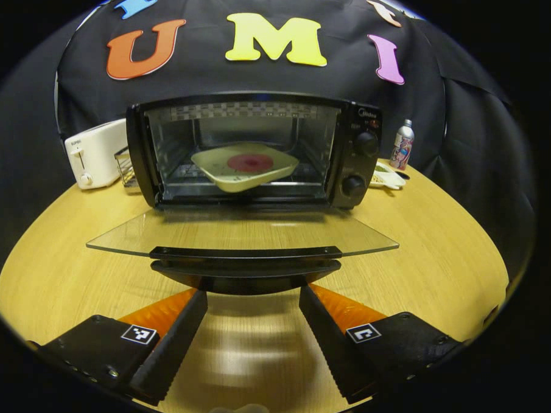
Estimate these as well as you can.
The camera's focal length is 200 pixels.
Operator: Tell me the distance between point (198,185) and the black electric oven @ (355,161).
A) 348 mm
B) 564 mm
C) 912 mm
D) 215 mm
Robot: D
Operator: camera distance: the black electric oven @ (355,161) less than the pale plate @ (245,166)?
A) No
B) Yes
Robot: B
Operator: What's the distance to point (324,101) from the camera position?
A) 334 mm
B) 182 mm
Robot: B
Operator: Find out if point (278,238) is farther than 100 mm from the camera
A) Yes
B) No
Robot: A
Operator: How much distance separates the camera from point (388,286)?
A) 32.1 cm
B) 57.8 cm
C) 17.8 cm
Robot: C
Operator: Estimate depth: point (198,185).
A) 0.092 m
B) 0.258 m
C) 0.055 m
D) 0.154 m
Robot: B
